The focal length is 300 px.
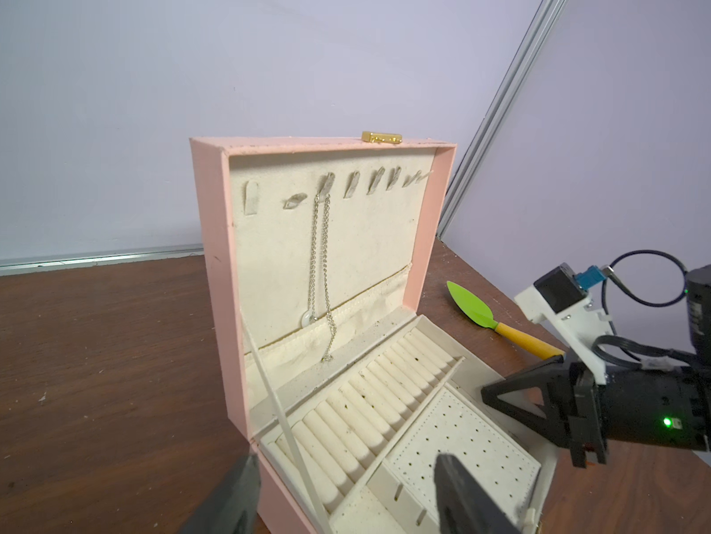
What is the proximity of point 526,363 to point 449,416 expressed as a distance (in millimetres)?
270

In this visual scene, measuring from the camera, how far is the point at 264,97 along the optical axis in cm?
41.8

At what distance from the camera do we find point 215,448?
0.250 meters

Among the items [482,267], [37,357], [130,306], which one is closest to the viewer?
[37,357]

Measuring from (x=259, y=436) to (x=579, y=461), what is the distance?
0.866 ft

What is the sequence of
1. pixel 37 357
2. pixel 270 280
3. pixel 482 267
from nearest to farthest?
pixel 270 280 → pixel 37 357 → pixel 482 267

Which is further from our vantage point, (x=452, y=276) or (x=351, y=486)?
(x=452, y=276)

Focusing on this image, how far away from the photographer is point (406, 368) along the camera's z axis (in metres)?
0.306

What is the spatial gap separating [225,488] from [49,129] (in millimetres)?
438

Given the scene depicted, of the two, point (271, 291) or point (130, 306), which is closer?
point (271, 291)

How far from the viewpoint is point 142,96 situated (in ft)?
1.138

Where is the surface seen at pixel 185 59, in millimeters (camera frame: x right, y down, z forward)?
(-199, -224, 351)

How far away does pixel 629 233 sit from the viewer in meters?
0.528

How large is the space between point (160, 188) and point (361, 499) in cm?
42.6

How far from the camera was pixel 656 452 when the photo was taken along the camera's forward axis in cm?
42.5

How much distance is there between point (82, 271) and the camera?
34.4 cm

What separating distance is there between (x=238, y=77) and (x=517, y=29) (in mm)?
523

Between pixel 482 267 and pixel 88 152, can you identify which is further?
pixel 482 267

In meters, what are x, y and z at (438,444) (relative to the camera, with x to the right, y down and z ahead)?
(0.070, 0.140, 0.247)

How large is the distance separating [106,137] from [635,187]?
30.42 inches

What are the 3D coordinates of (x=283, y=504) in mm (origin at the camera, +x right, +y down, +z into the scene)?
(-49, 150, 191)

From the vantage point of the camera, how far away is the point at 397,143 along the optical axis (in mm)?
228

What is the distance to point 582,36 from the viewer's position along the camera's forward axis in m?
0.555
